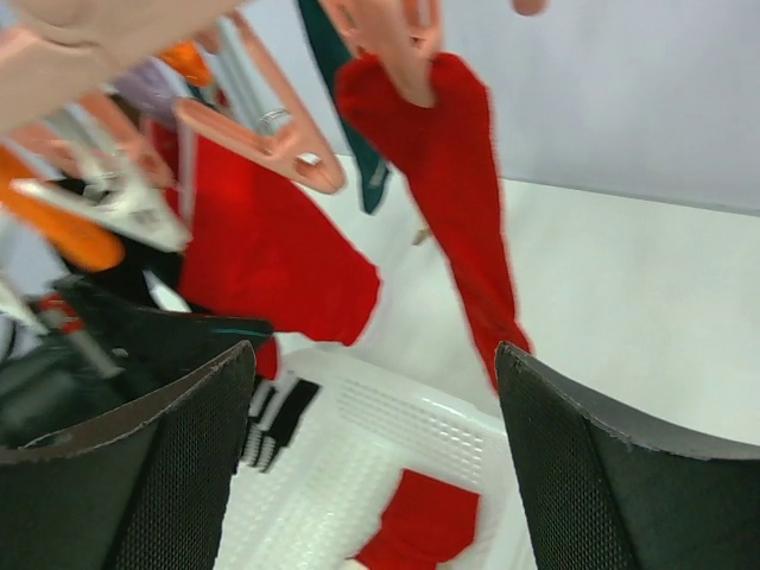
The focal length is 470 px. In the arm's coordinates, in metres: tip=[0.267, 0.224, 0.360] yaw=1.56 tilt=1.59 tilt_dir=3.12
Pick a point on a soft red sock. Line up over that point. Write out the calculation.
Soft red sock: at (429, 521)
Spot straight below the gripper: (475, 564)
Gap right in the image ≈ -0.034 m
Gap up in the image ≈ 0.030 m
Image right, in the arm's axes = (cos(yaw), sin(yaw)) = (cos(1.56), sin(1.56)) = (0.011, 1.000)
Image up, in the arm's axes = (-sin(yaw), cos(yaw)) = (-1.000, 0.011)
Move = gap right · image right + gap up · image up = -0.034 · (0.011, 1.000) + 0.030 · (-1.000, 0.011) = (-0.030, -0.034) m
New position = tip + move = (0.267, 0.224) + (-0.030, -0.034) = (0.237, 0.190) m
Length of the move = √((-0.030)² + (-0.034)²) = 0.045 m
Already lined up (within 0.02 m)? 0.045 ≥ 0.02, so no
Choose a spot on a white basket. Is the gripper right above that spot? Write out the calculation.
White basket: at (304, 515)
Spot straight below the gripper: (475, 564)
Gap right in the image ≈ -0.165 m
Gap up in the image ≈ 0.052 m
Image right, in the arm's axes = (cos(yaw), sin(yaw)) = (cos(1.56), sin(1.56)) = (0.011, 1.000)
Image up, in the arm's axes = (-sin(yaw), cos(yaw)) = (-1.000, 0.011)
Move = gap right · image right + gap up · image up = -0.165 · (0.011, 1.000) + 0.052 · (-1.000, 0.011) = (-0.054, -0.164) m
New position = tip + move = (0.267, 0.224) + (-0.054, -0.164) = (0.213, 0.060) m
Length of the move = √((-0.054)² + (-0.164)²) = 0.173 m
Lined up (within 0.02 m)? 0.173 ≥ 0.02, so no
